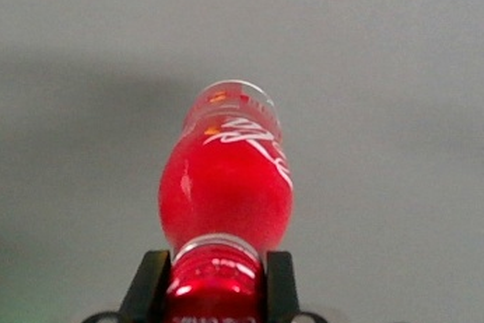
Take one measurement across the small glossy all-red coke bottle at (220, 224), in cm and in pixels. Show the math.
Real span ≈ 4.3 cm
Endpoints: (162, 224), (287, 224)
Span in the image = 287 - 162 = 125 px
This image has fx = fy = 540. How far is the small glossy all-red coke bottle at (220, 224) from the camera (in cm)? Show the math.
Depth = focal length * real span / span in the image = 540 * 4.3 / 125 = 18.6 cm
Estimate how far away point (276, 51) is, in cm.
51.6
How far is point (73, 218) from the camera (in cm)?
56.8
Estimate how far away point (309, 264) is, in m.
0.601
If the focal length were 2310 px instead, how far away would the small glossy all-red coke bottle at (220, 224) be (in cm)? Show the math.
Depth = focal length * real span / span in the image = 2310 * 4.3 / 125 = 79.5 cm
